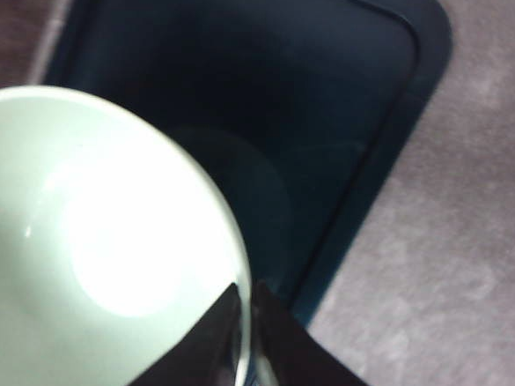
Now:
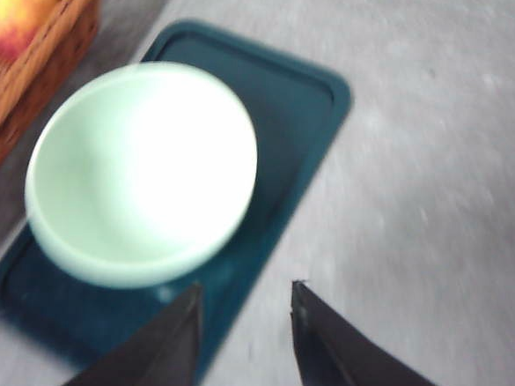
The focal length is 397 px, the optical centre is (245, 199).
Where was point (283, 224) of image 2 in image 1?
[323, 286]
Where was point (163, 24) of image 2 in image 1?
out of view
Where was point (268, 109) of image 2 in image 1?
[290, 76]
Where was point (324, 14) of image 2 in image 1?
out of view
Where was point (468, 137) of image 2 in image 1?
out of view
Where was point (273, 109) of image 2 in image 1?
[299, 75]
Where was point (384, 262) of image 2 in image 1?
[485, 340]
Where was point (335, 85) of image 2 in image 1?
[419, 19]
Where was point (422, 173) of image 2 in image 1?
out of view
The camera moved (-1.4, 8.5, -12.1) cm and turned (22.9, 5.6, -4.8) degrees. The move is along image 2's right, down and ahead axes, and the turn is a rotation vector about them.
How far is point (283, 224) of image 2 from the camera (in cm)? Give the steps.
Same point in image 1: (323, 286)
Lens distortion: small
Without the rotation = (323, 286) rotated by (-22.9, -5.6, 4.8) degrees = (278, 483)
Shift in y = 483 − 224 = 259 px
Pixels from centre = 483 − 199 = 284 px
Depth = (focal length × move down − pixels from centre × move ahead) ÷ shift = (397 × 8.5 − 284 × (-12.1)) ÷ 259 = (3374.5 − (-3436.4)) ÷ 259 = 6810.9 ÷ 259 = 26.3 cm
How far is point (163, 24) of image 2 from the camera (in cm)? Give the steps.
Same point in image 1: out of view, so can't triangulate
Depth by eye ≈ 33.5 cm
